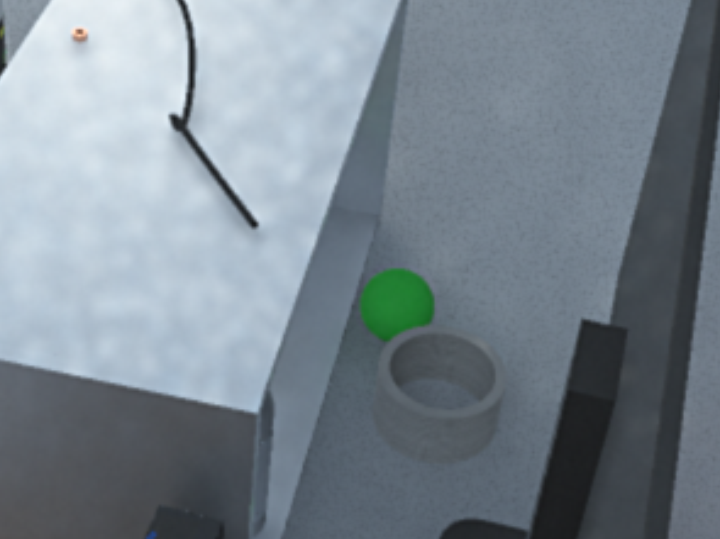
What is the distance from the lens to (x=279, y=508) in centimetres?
107.7

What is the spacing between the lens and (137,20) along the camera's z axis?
42.31 inches

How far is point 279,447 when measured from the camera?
3.667 feet

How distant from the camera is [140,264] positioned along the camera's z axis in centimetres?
89.5

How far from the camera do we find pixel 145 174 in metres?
0.954

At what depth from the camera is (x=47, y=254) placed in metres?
0.894

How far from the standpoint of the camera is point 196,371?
32.94 inches
